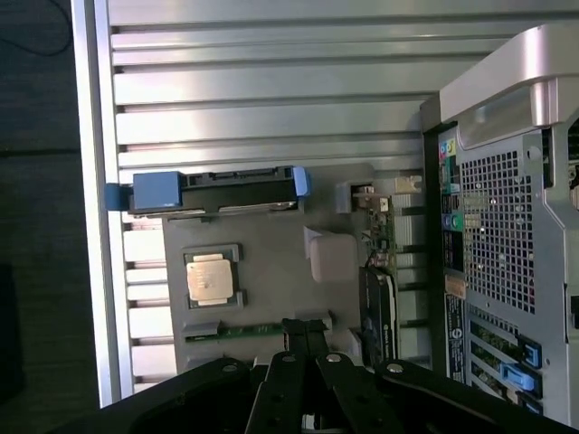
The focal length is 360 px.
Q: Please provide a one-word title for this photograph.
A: Hardware
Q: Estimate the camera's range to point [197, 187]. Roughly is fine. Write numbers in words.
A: eight inches
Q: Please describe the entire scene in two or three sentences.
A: A grey mat lies on a ridged, silver metal work surface and holds several parts, including a square processor in a dark frame, a long black part with blue ends, and a green circuit board. A silver computer case with a perforated metal panel stands on the right. A black robotic gripper reaches in from the bottom edge, and a dark floor is visible on the left.
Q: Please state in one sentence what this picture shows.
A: The picture shows computer components arranged on a grey mat over a slatted metal surface, with a computer case to the right and a black gripper at the bottom.
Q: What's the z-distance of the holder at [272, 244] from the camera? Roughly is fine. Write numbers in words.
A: fourteen inches
